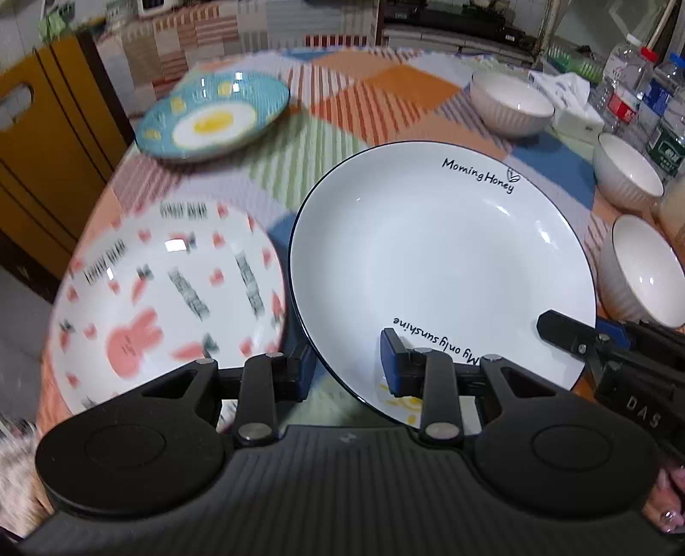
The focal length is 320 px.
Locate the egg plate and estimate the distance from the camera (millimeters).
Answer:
(214, 120), 353 millimeters

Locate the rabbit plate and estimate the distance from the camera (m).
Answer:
[163,295], 0.219 m

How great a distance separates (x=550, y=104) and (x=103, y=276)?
54.2cm

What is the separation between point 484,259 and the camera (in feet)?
0.67

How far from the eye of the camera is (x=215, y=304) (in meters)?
0.22

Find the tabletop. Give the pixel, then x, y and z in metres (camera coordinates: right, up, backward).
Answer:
(377, 99), at (0.043, 0.227, -0.396)

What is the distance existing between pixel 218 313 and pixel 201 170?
0.586ft

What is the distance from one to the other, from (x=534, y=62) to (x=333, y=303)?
1.57m

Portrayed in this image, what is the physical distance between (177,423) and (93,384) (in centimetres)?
19.0

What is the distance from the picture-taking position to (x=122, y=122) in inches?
18.67

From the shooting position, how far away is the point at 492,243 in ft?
0.68

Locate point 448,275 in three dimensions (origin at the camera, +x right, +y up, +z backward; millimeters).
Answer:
(66, -7, -198)

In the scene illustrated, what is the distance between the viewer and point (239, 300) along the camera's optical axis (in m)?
0.22

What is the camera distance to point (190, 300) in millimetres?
219

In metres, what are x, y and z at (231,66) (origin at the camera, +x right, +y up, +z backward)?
(-0.211, 0.364, -0.477)

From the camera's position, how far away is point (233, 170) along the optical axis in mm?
309

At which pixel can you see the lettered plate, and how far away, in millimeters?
(441, 257), 203 millimeters

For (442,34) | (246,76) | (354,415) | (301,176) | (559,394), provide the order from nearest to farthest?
(559,394), (354,415), (301,176), (246,76), (442,34)

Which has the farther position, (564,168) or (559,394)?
(564,168)

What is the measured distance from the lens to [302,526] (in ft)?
0.12

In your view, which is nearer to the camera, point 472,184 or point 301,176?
point 472,184
